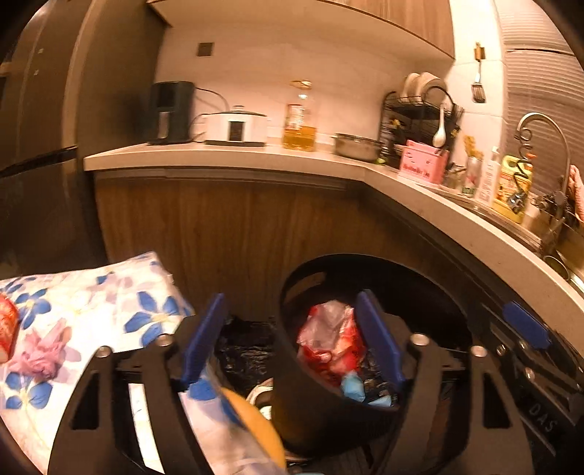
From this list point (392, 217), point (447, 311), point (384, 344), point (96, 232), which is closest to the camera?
point (384, 344)

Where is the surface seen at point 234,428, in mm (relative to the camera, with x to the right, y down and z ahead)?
(-52, 176, 150)

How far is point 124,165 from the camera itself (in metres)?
0.55

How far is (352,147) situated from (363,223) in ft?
1.48

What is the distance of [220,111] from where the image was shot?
38.90 inches

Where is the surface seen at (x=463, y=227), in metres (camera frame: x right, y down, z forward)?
(0.284, -0.020, 0.291)

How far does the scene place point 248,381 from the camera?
0.63 m

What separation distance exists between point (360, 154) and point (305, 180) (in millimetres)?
453

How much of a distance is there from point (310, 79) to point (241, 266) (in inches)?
39.78

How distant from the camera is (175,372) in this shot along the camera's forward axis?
0.198ft

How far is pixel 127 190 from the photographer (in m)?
0.60

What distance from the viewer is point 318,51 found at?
0.91 m

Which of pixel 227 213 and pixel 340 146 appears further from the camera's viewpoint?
pixel 340 146

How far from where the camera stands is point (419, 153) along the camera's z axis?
2.012 feet

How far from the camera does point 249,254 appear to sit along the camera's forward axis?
2.532 ft

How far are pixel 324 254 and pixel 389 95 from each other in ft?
3.35

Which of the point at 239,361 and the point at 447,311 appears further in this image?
the point at 239,361

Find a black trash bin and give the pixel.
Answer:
[288, 409]
